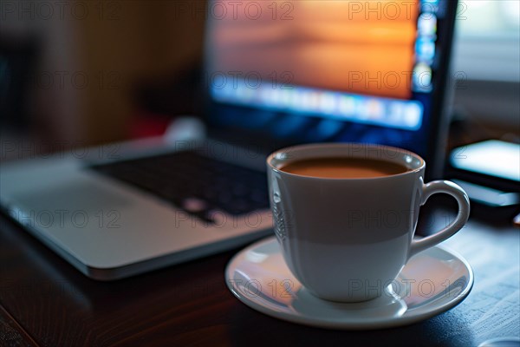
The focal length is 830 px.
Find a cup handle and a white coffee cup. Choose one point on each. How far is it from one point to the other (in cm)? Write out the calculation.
Cup handle: pixel (453, 225), depth ≈ 49.5 cm
White coffee cup: pixel (352, 219), depth ≈ 47.3 cm
Offset in the image plane ≈ 6.3 cm
Depth offset = 49.5 - 47.3 = 2.2 cm
Distance = sqrt(offset in the image plane^2 + depth offset^2) = sqrt(6.3^2 + 2.2^2) = 6.7 cm
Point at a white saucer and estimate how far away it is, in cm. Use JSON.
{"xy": [388, 310], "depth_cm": 48.3}
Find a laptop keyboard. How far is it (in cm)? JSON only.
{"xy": [194, 182], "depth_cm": 73.1}
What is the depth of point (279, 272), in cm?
53.9
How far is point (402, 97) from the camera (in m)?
0.678
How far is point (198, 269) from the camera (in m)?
0.560
